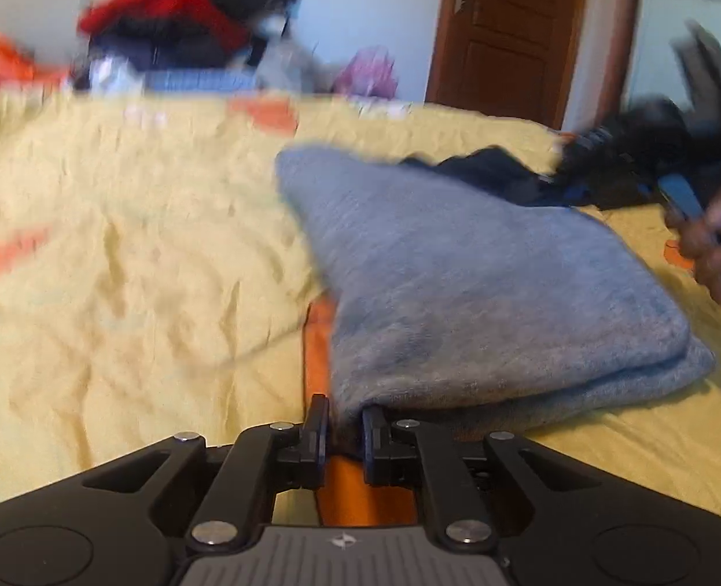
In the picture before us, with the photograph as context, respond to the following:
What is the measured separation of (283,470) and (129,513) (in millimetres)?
41

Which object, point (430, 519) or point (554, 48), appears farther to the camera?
point (554, 48)

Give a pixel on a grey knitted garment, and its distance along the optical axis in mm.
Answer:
(465,293), 186 mm

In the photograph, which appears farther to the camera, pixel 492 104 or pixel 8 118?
pixel 492 104

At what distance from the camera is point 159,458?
0.272ft

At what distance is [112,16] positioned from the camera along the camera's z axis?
1.265 metres

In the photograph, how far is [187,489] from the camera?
7.7cm

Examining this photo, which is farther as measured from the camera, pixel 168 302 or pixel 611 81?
pixel 611 81

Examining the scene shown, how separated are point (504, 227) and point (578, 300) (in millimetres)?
73

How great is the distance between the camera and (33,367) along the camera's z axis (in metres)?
0.151

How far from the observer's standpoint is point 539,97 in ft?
7.843

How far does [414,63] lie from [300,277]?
2.415 meters

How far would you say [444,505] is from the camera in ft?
0.219

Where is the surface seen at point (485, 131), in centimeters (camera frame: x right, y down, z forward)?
(19.2, -24.6, 61.2)

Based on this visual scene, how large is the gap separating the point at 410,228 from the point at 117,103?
19.86 inches

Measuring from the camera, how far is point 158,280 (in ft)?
0.710

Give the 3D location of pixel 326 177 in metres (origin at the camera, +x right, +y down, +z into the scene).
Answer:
(-0.021, -0.074, 0.272)

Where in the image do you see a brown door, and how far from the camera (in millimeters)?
[517,9], 2053 millimeters

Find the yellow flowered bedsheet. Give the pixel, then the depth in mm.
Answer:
[89, 264], 217 mm

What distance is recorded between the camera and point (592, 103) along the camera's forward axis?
7.484 feet
